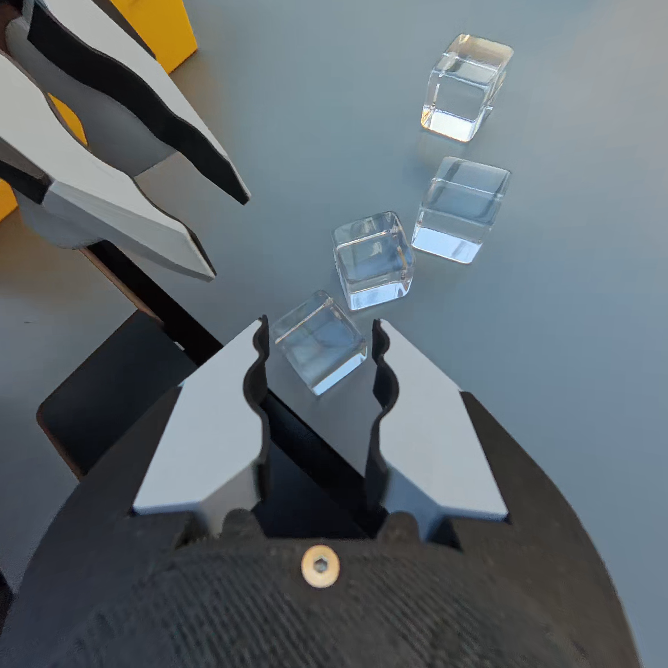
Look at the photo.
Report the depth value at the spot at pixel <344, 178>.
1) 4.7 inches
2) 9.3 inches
2
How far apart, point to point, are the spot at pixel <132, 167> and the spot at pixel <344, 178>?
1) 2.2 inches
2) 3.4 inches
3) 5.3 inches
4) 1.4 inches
3
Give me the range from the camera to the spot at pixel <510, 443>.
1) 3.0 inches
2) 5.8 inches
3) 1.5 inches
1
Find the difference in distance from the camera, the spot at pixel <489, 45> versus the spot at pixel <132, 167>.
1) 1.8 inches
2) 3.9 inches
1
